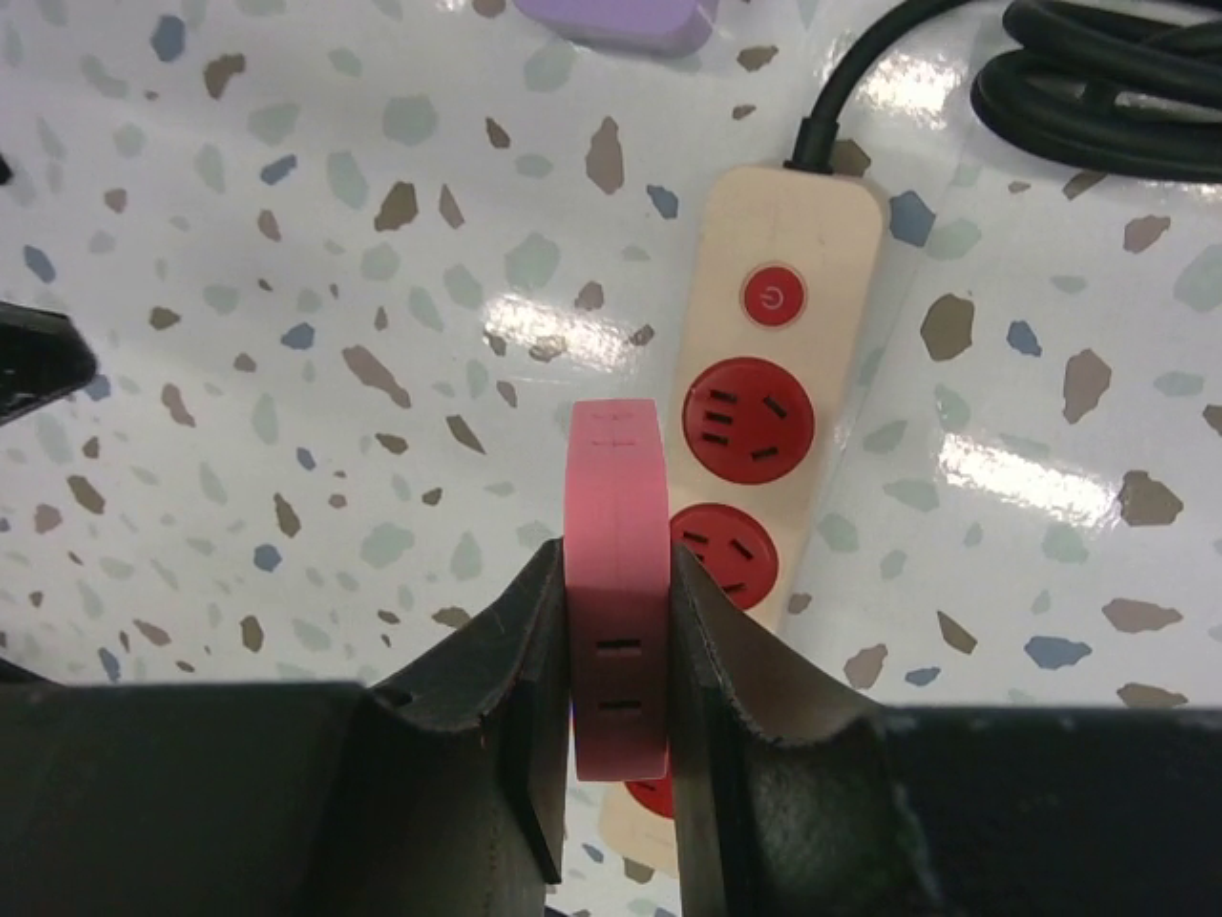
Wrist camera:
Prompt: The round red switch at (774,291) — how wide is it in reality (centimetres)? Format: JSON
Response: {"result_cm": 1.6}

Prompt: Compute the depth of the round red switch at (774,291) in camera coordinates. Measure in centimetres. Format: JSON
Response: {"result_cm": 19.4}

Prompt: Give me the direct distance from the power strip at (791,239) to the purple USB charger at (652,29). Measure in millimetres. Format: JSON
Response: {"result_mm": 61}

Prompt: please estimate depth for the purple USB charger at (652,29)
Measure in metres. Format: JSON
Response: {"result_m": 0.180}

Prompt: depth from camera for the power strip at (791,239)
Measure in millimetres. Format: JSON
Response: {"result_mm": 191}

